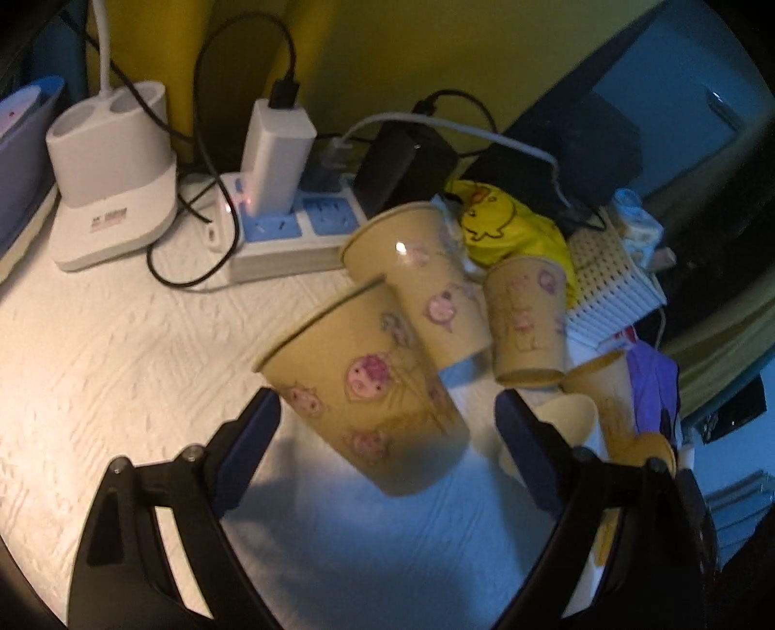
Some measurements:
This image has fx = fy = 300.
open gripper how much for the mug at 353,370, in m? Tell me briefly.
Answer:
About 0.054 m.
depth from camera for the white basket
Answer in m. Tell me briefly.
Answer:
Roughly 0.218 m.
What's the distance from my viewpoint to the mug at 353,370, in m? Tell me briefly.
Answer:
0.097 m, roughly.
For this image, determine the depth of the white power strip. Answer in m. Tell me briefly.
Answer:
0.158 m, roughly.
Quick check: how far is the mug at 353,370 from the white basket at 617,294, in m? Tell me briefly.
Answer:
Best guess: 0.262 m.
